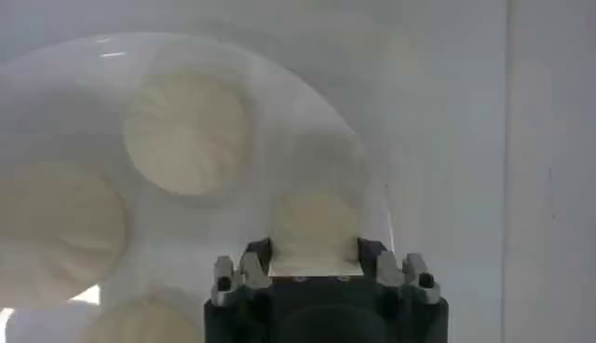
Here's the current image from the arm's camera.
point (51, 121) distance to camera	177 millimeters
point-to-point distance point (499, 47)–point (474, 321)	281 millimeters
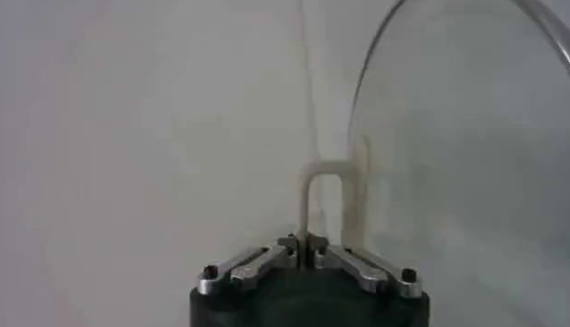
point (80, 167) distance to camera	520 millimeters
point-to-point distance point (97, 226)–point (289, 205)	352 millimeters
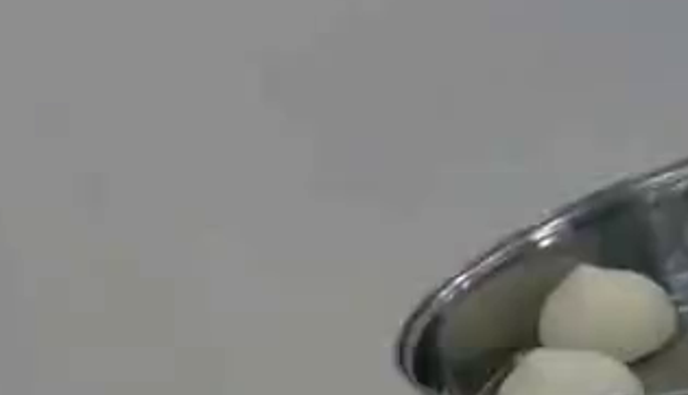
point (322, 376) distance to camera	702 millimeters
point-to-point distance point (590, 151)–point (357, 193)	208 millimeters
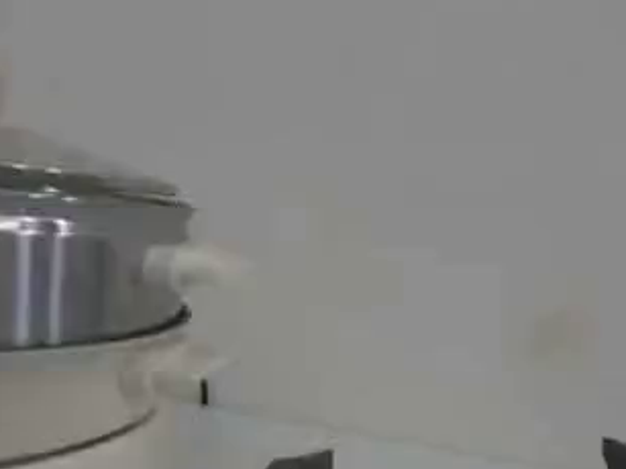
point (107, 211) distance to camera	376 millimeters
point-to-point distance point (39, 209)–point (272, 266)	381 millimeters
